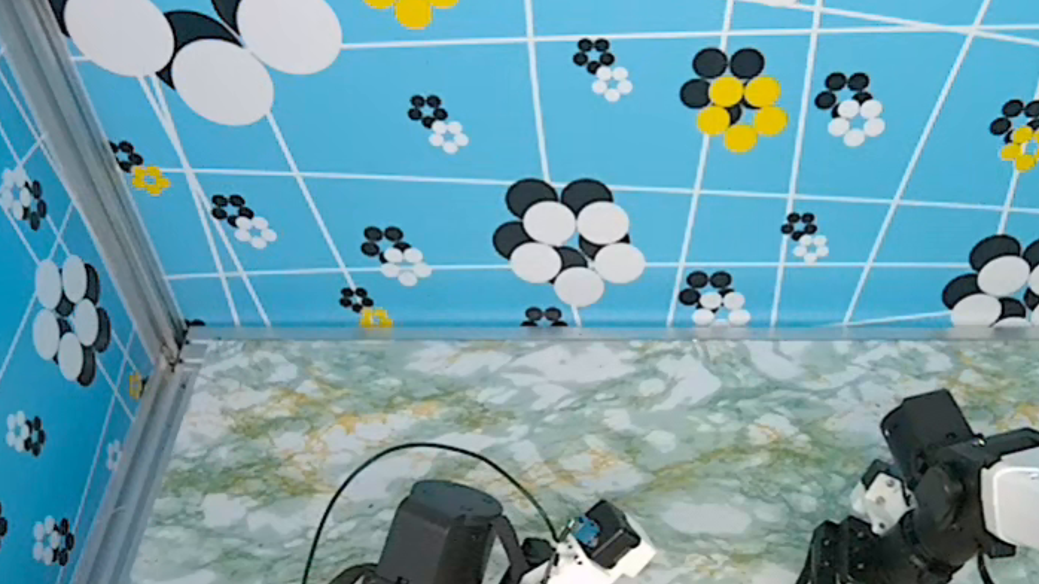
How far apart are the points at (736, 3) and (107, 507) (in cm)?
80.5
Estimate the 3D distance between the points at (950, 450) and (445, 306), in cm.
65.5
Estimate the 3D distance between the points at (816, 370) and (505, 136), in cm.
41.2
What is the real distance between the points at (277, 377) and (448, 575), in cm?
63.2
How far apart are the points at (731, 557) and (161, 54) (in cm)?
70.1
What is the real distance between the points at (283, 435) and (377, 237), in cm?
23.3
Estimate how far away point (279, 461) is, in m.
1.12
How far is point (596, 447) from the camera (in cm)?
112.9
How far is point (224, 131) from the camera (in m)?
1.07
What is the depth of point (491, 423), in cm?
115.1
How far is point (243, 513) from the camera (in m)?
1.08
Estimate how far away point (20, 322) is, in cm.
100.0
